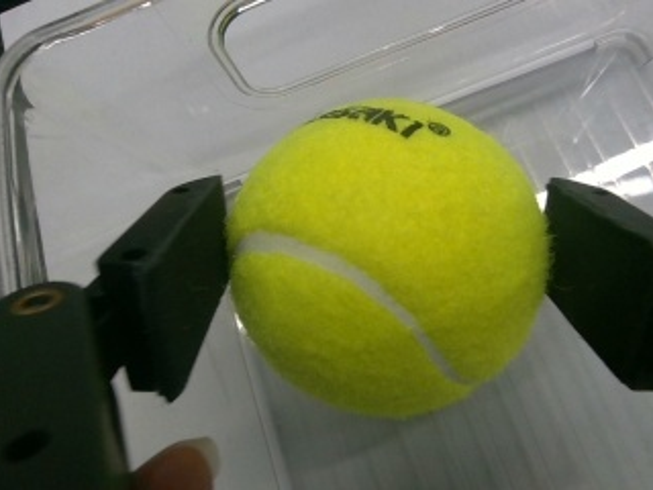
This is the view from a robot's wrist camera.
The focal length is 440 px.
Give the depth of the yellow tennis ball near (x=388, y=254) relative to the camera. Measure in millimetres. 75 mm
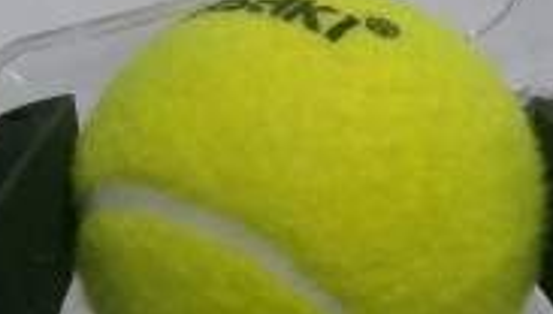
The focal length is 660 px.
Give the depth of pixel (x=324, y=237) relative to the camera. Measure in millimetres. 75 mm
